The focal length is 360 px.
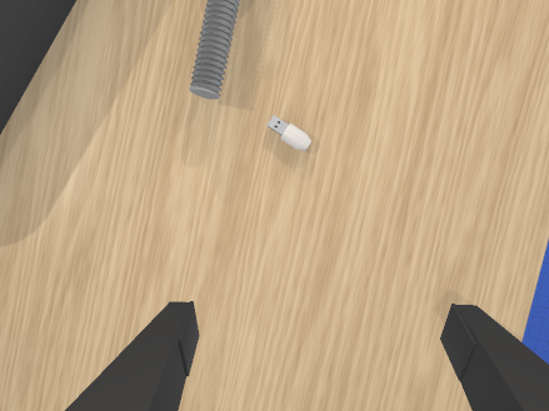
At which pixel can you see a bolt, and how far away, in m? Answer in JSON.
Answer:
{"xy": [215, 36], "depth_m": 0.222}

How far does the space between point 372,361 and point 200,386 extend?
0.123m

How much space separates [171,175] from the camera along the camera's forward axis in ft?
0.825

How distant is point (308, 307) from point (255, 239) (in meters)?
0.061

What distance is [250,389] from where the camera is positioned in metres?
0.252

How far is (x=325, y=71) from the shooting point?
0.816ft

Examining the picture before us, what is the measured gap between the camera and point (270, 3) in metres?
0.249

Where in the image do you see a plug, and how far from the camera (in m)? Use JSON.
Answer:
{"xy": [290, 134], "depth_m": 0.240}

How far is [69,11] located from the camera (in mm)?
251

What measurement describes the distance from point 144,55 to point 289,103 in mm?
104

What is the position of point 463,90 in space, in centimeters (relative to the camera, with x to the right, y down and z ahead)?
(12.9, -7.8, 24.7)

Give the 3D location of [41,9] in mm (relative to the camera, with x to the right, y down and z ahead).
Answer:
(-145, -122, 231)

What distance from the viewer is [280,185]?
25.0 cm

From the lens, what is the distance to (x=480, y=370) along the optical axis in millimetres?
86

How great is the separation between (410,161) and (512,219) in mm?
81

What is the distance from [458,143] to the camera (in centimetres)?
24.7
